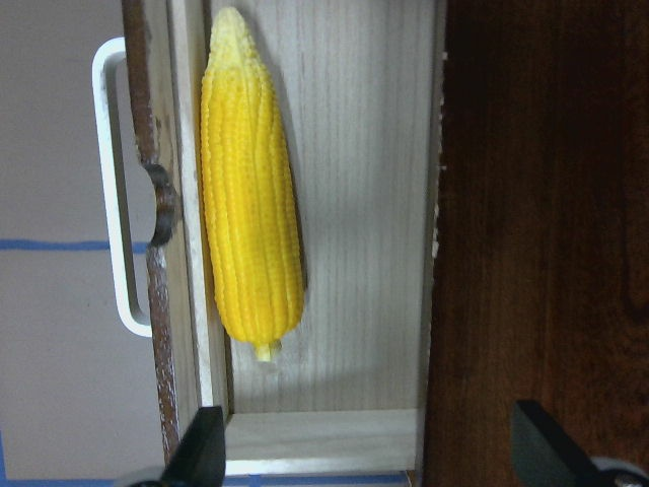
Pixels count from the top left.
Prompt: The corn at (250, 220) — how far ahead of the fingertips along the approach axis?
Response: Approx. 72 millimetres.

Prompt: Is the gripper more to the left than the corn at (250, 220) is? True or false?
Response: false

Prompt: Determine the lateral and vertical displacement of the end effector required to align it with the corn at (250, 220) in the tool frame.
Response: 49 millimetres to the left, 62 millimetres up.

